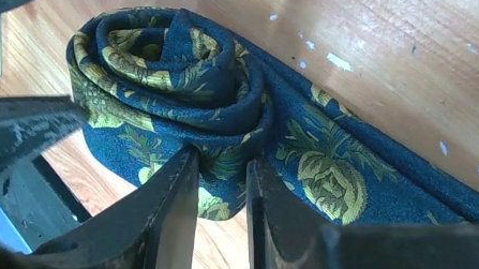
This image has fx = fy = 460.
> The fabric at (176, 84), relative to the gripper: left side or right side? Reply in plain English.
In this image, the fabric sits on the gripper's left.
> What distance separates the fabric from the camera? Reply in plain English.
The fabric lies at roughly 5.3 in from the camera.
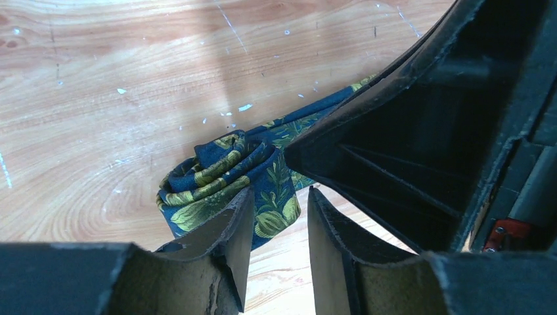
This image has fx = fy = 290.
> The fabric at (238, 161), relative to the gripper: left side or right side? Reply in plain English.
In this image, the fabric sits on the gripper's left.
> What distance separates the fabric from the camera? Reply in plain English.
The fabric lies at roughly 5.7 in from the camera.
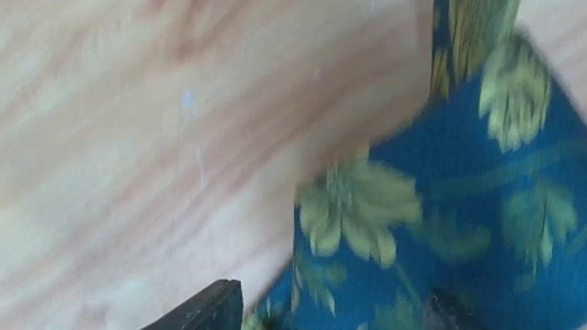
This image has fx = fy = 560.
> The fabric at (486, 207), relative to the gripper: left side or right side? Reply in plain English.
In this image, the fabric sits on the gripper's right.
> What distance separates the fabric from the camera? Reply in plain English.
The fabric lies at roughly 5.1 in from the camera.
